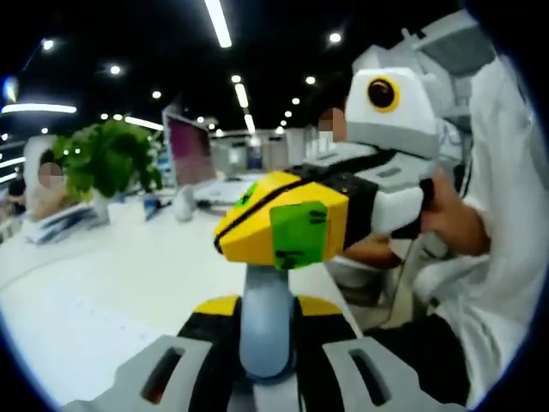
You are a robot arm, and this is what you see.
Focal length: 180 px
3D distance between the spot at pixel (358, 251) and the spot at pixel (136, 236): 51.9cm.
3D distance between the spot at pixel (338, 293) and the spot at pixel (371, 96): 15.5cm.
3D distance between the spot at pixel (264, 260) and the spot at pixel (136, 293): 14.5cm.
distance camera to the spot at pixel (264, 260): 6.7cm.
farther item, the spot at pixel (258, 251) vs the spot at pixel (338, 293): The spot at pixel (338, 293).
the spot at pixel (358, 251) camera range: 45.9cm.
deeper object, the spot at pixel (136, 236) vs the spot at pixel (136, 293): The spot at pixel (136, 236).
